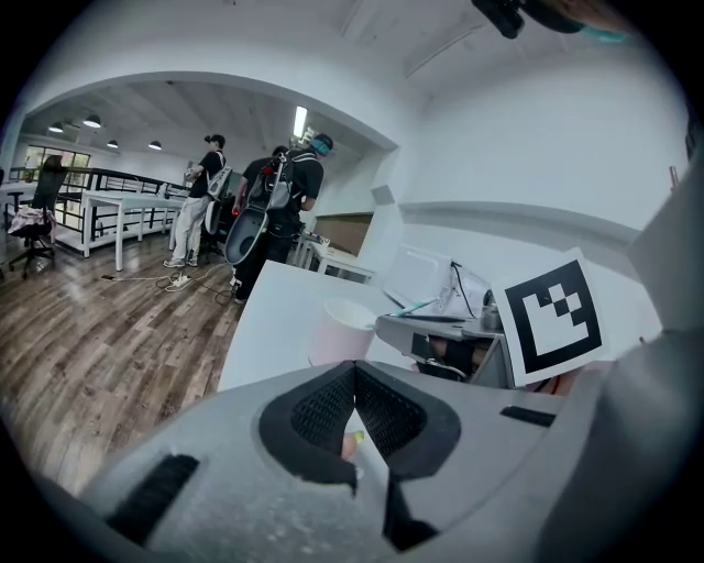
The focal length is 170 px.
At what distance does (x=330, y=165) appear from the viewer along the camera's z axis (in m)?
4.334

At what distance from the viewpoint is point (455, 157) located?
1066 millimetres

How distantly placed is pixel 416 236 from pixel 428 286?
43.33 inches

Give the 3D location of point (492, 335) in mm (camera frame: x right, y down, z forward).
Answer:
(97, 38, 91)

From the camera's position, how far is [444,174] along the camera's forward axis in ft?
3.783

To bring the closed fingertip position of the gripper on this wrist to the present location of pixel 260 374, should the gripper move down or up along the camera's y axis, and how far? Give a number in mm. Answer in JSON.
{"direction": "down", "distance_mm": 63}

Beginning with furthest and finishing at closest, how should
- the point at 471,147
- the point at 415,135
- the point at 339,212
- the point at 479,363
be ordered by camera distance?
the point at 339,212
the point at 415,135
the point at 471,147
the point at 479,363

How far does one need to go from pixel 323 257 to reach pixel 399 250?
71.8 centimetres

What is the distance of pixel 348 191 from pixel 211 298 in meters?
3.213

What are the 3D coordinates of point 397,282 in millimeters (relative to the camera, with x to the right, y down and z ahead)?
(201, 6, 716)

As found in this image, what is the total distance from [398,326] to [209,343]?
1334 mm

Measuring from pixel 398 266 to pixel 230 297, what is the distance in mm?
1702

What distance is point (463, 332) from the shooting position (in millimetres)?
107

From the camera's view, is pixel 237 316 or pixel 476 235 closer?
pixel 476 235

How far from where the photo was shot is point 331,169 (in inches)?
180.15

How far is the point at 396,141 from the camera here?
1.451m

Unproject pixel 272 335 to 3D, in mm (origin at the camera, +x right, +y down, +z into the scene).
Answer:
(-130, 90, 249)

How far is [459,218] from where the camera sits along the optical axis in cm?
112.8

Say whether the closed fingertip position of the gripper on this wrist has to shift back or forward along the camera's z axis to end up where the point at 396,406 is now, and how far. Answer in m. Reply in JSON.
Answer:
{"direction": "back", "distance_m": 0.041}

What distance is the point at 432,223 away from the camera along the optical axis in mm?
1353

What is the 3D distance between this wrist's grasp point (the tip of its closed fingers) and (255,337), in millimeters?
201

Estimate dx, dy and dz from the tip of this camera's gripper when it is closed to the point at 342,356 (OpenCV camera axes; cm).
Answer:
(-2.0, 4.8, 10.0)

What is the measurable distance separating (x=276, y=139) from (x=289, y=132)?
725 millimetres

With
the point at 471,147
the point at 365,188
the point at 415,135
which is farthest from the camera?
the point at 365,188

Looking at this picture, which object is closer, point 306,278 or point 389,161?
point 306,278

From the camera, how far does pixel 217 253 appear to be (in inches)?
92.34

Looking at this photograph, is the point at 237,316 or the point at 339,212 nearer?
the point at 237,316
